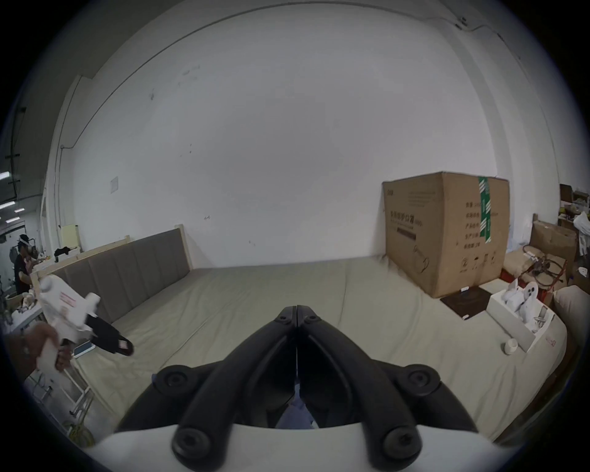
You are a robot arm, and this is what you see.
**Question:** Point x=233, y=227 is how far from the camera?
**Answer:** It's 119.2cm away.

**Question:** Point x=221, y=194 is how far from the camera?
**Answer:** It's 115.1cm away.

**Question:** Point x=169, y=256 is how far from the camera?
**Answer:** It's 103.9cm away.

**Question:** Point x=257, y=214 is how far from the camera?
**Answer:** It's 115.5cm away.

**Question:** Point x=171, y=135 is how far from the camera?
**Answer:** It's 108.1cm away.

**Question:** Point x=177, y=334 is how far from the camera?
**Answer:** It's 49.7cm away.

